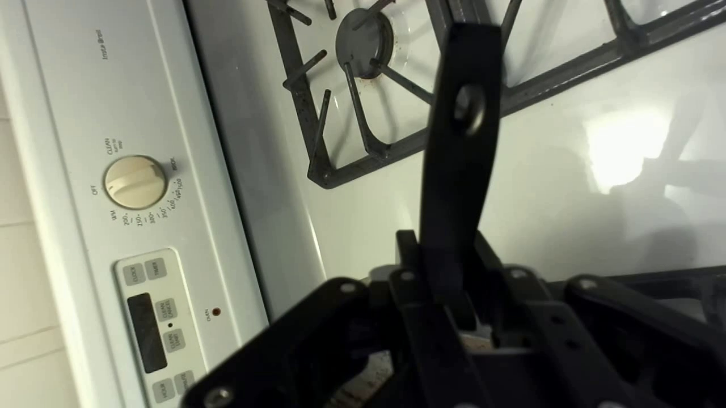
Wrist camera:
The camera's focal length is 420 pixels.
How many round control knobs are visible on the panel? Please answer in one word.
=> One
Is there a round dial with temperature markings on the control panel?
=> Yes, there is.
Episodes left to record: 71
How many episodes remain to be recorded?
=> There are 71 episodes left to record.
please estimate depth for the point at <463, 153>
=> around 5.0 in
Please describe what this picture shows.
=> The picture shows a white gas stove with dark grates and a control panel, with a black gripper mechanism in the foreground.
